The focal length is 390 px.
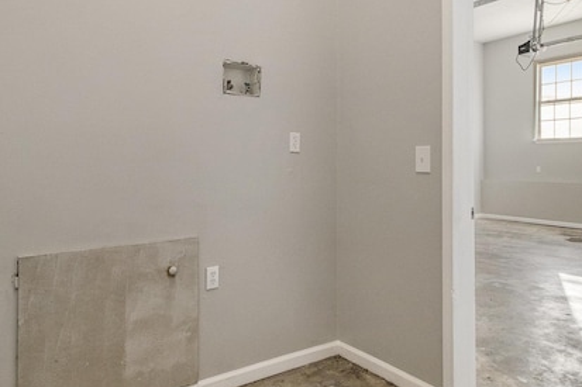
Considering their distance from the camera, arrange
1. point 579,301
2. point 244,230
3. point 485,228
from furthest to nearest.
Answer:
point 485,228 → point 579,301 → point 244,230

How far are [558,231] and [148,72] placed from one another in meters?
7.32

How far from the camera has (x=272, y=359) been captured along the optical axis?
7.22ft

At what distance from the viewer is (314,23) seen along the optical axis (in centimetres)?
226

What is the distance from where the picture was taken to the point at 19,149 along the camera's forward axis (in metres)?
1.49

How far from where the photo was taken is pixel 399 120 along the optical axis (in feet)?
6.62

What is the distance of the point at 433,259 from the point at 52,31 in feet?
6.35

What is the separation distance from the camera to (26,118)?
1498mm

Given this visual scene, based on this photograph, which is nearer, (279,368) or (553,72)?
(279,368)

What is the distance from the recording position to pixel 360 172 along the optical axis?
7.38 ft

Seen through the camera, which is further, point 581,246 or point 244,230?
point 581,246

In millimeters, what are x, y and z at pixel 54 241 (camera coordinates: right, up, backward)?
(-960, -191, -1581)

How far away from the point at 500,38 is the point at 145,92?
26.9 ft

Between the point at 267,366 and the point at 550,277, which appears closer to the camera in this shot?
the point at 267,366

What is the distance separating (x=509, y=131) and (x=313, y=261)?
716 cm

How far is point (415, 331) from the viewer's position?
201 centimetres

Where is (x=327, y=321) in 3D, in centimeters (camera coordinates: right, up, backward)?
(22, -77, -242)

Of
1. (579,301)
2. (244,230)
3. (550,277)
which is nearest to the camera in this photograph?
(244,230)

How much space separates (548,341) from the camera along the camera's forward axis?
2.66 meters

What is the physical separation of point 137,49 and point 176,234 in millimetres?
862

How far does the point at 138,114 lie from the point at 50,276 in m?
0.76

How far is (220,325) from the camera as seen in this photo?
2.02 m

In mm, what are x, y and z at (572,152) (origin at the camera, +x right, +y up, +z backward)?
(4914, 729, -6969)
